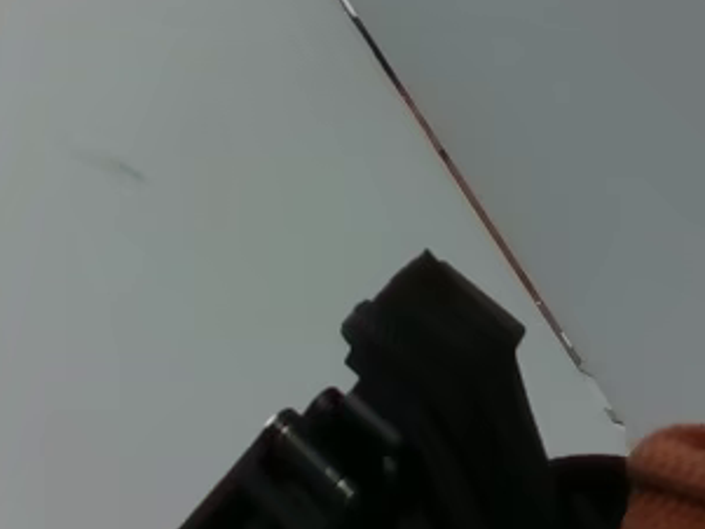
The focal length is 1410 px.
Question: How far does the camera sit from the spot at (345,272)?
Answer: about 80.0 centimeters

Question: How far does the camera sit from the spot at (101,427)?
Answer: about 76.0 centimeters

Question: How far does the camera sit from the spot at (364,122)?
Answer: about 81.0 centimeters

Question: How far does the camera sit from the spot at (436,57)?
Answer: about 75.6 centimeters

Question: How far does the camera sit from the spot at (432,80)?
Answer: about 77.6 centimeters

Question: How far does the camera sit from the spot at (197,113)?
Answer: about 78.6 centimeters

